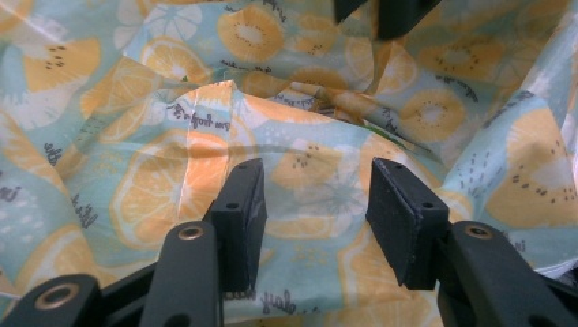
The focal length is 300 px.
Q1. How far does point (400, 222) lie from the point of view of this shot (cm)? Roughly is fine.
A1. Around 8 cm

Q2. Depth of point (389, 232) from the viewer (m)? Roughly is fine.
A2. Around 0.09 m

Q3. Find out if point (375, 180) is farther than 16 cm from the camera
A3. No

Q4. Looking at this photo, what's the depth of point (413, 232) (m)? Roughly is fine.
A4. Around 0.07 m

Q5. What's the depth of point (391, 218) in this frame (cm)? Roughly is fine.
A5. Around 8 cm

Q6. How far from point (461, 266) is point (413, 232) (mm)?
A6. Around 13 mm

